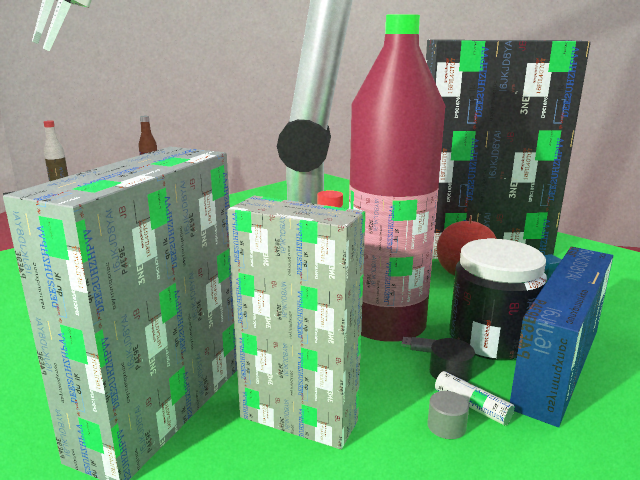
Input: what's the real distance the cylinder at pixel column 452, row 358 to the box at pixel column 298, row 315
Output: 0.174 meters
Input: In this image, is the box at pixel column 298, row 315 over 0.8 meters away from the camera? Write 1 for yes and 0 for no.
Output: 0
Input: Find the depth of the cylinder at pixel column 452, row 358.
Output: 0.486 meters
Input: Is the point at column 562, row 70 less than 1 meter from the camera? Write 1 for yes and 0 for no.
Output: 1
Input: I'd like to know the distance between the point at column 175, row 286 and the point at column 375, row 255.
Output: 0.205 meters
